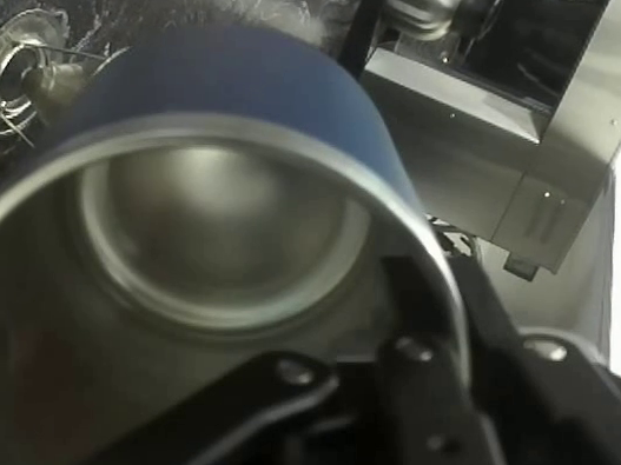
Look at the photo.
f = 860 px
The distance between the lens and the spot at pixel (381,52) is 1.4m.
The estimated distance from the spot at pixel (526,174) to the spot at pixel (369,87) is 0.3m.
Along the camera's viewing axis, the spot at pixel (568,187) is 1.4m out.
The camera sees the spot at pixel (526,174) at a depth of 1.4m.
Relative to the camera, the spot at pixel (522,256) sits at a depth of 1.4m.
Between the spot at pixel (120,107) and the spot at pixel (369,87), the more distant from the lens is the spot at pixel (369,87).
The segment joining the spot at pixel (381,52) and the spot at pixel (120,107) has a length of 1.3m.
